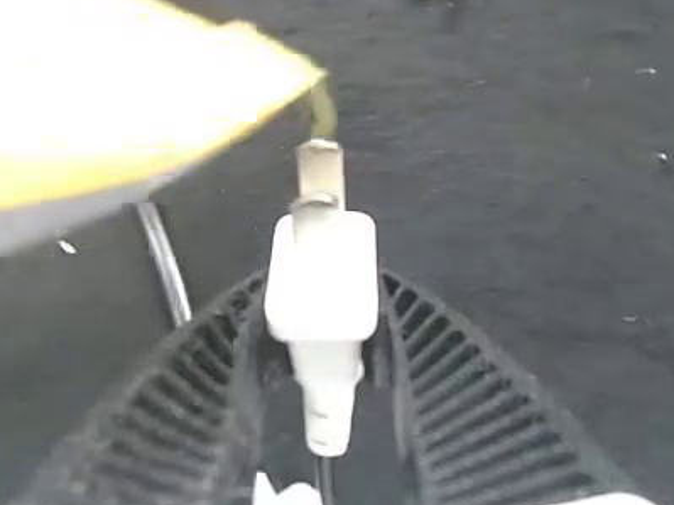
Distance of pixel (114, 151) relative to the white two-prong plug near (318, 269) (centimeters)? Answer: 5.3
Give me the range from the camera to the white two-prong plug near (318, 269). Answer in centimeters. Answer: 11.2
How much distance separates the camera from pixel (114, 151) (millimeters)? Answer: 62
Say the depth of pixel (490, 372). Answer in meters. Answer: 0.103
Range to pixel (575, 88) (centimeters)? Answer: 20.0
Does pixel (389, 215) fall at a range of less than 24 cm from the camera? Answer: yep
